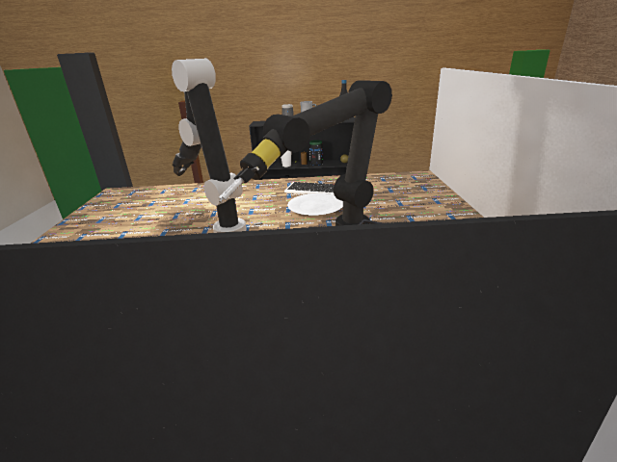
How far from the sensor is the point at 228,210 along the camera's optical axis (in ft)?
4.285

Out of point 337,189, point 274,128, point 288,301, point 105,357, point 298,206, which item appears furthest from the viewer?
point 298,206

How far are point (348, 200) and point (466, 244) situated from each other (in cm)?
65.2

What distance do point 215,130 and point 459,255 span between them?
90.5 cm

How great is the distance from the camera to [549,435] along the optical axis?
0.921m

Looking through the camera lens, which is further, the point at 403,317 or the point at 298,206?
the point at 298,206

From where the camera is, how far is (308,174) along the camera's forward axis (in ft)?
8.101

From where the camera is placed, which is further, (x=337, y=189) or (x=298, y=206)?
(x=298, y=206)

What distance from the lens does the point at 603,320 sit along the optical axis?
2.447 ft

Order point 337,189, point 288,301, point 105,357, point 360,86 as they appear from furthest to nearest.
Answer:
point 337,189
point 360,86
point 105,357
point 288,301

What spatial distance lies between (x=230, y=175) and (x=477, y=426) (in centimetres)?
107.9

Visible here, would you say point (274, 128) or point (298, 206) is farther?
point (298, 206)

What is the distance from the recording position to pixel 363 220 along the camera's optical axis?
1200mm

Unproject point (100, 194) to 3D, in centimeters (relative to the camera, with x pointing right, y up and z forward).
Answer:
(-108.2, 18.8, 183.6)

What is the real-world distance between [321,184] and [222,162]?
65.4 centimetres

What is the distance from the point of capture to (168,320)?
2.300 ft

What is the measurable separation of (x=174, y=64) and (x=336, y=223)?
771 mm

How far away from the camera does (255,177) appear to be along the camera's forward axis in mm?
1022

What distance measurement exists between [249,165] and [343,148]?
1498 millimetres

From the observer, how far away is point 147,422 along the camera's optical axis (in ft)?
2.747

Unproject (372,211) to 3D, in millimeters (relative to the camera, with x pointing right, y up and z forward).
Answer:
(272, 84, 1498)

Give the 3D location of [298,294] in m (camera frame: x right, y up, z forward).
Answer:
(-0.020, -0.123, 0.684)

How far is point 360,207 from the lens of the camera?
1.272 m
